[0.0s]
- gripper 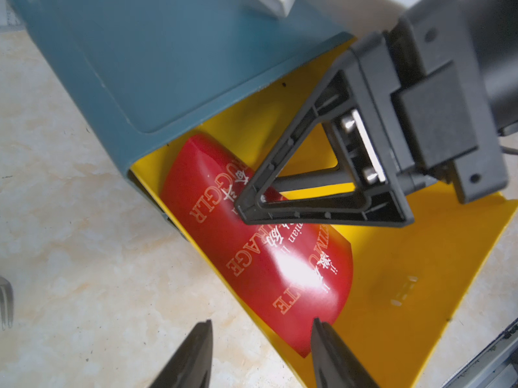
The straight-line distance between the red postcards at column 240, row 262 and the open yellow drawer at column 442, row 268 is fourteen centimetres.
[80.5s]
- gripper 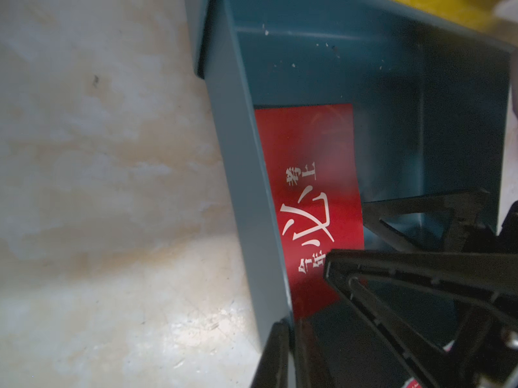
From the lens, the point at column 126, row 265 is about twelve centimetres away.
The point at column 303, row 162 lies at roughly thirteen centimetres from the camera.
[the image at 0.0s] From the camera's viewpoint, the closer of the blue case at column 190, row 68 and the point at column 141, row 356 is the blue case at column 190, row 68.
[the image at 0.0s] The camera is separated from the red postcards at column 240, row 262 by thirteen centimetres.
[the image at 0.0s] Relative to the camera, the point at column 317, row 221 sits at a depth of eleven centimetres.
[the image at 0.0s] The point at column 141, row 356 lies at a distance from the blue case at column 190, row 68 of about twenty-nine centimetres.
